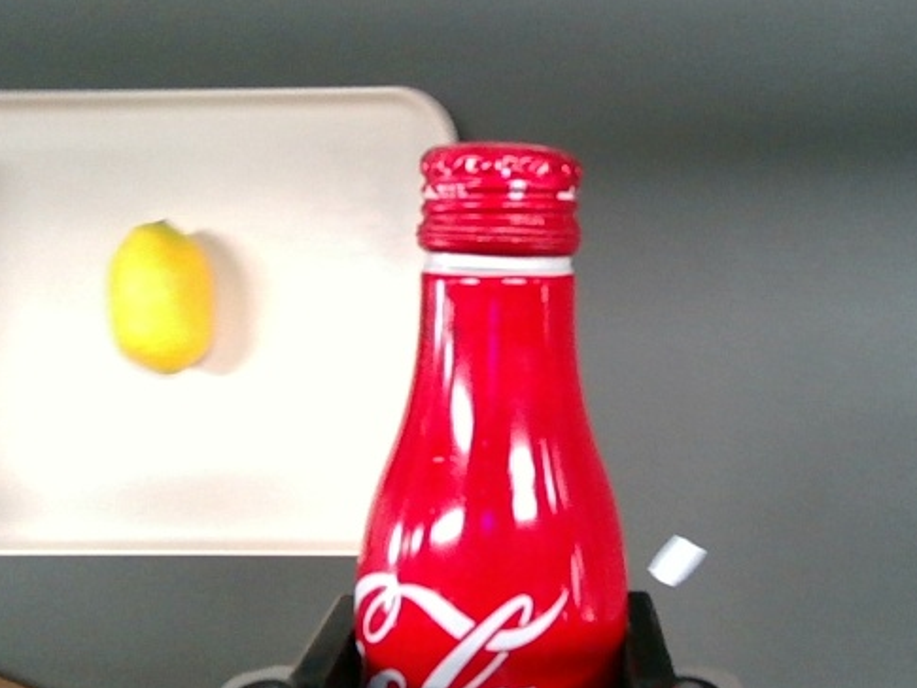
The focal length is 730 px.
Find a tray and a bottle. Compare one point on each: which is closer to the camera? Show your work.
Tray: pixel (57, 448), depth ≈ 42.8 cm
Bottle: pixel (490, 590), depth ≈ 11.1 cm
Compare the depths: 11.1 < 42.8
Answer: bottle
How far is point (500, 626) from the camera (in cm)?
11.0
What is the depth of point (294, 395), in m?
0.425
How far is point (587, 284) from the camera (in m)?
0.424
